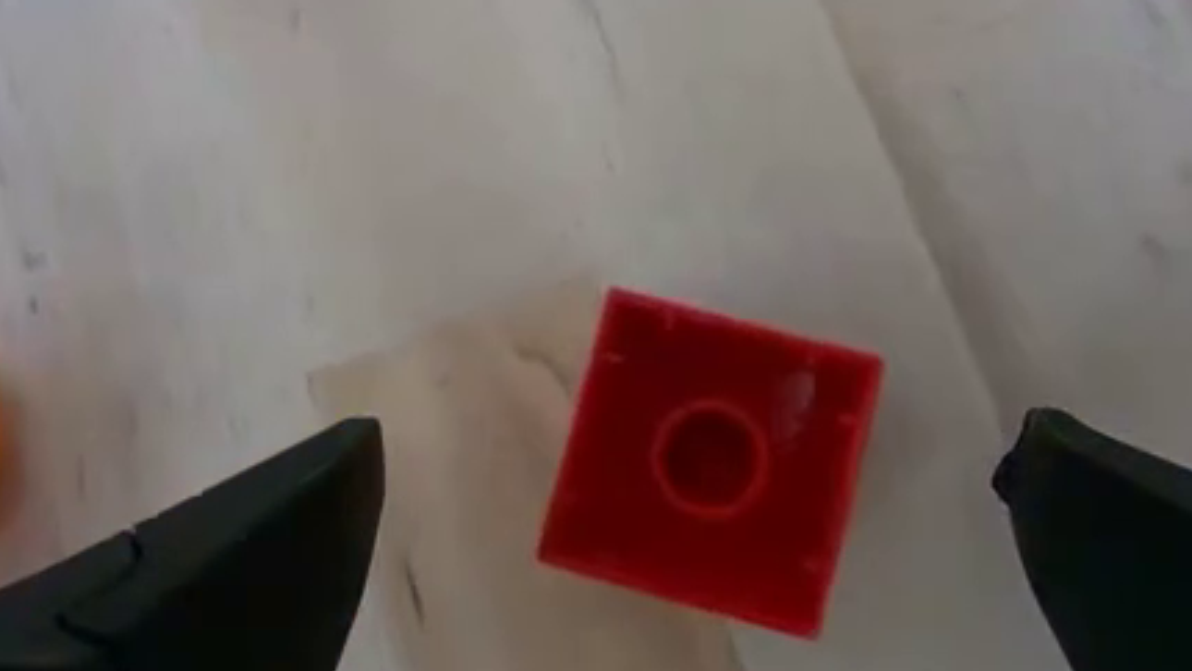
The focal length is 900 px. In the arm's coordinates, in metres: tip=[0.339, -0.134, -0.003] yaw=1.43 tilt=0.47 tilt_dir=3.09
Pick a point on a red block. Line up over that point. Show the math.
Red block: pixel (705, 456)
Going straight down, the gripper lands at: (692, 450)
Offset right in the picture ≈ 0.001 m
Offset up in the picture ≈ 0.000 m
Picture right, in the arm's axes = (cos(yaw), sin(yaw)) = (cos(1.43), sin(1.43)) = (0.140, 0.990)
Picture up, in the arm's axes = (-sin(yaw), cos(yaw)) = (-0.990, 0.140)
Move = offset right × picture right + offset up × picture up = 0.001 × (0.140, 0.990) + 0.000 × (-0.990, 0.140) = (0.000, 0.001) m
Target = tip + move = (0.339, -0.134) + (0.000, 0.001) = (0.339, -0.133) m
Length of the move = √(0.000² + 0.001²) = 0.001 m
Lined up before the move (within 0.02 m)? 0.001 < 0.02, so yes
